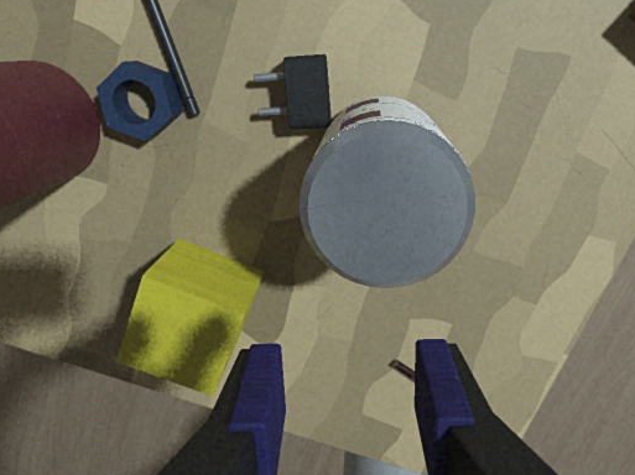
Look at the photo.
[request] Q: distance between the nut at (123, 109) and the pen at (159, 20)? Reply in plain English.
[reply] It's about 0.055 m.
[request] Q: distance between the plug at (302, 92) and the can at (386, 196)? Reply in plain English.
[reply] It's about 0.103 m.
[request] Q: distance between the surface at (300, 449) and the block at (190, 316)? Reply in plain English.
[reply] It's about 0.997 m.
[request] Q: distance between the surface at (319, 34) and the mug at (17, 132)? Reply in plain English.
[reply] It's about 0.163 m.
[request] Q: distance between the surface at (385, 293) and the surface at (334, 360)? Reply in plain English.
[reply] It's about 0.062 m.
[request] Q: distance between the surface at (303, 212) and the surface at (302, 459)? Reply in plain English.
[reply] It's about 1.111 m.
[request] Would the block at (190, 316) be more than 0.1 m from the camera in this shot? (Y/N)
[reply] Y.
